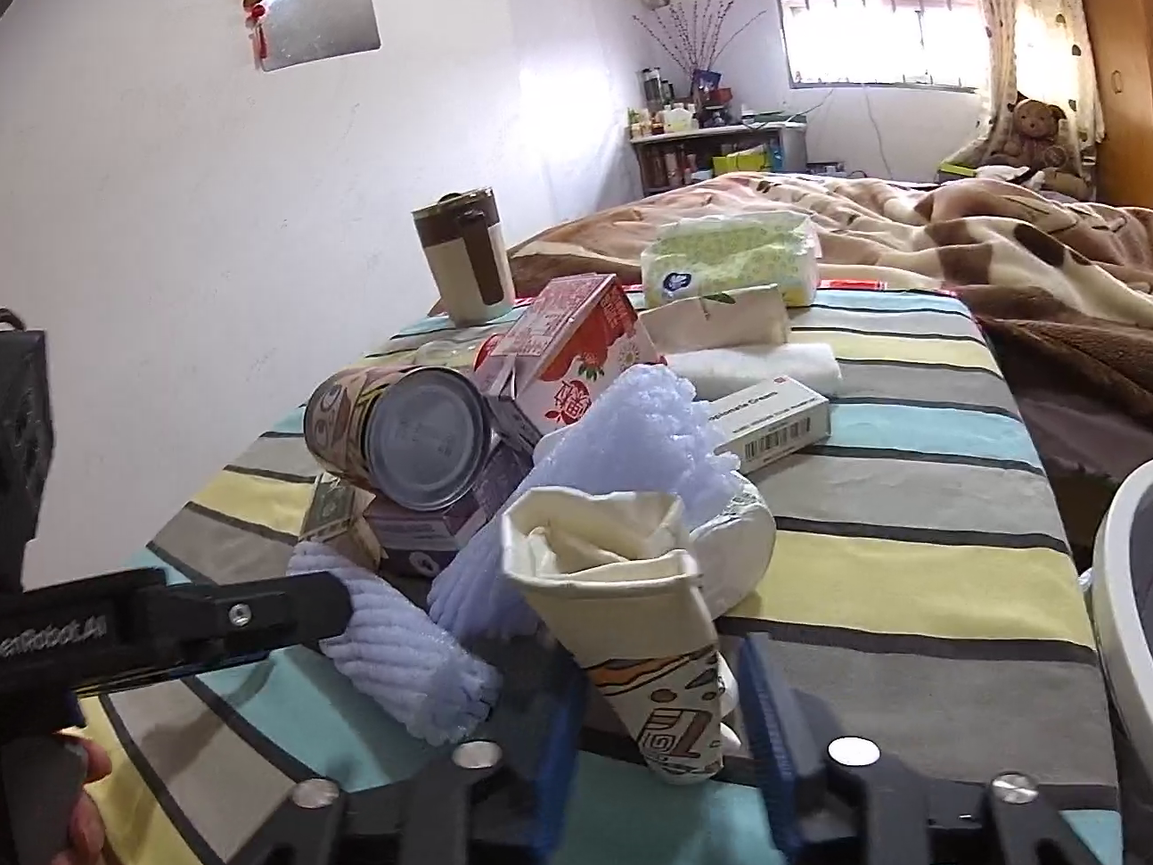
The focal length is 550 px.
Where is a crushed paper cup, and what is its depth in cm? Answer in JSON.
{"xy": [633, 584], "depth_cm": 9.2}
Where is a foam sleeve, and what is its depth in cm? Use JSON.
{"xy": [402, 655], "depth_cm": 14.3}
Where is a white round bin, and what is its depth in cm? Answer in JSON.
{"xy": [1115, 566], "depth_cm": 14.6}
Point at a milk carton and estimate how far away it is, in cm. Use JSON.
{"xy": [571, 361], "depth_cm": 19.8}
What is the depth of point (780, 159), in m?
1.923
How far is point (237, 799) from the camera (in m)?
0.136
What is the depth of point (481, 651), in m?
0.158
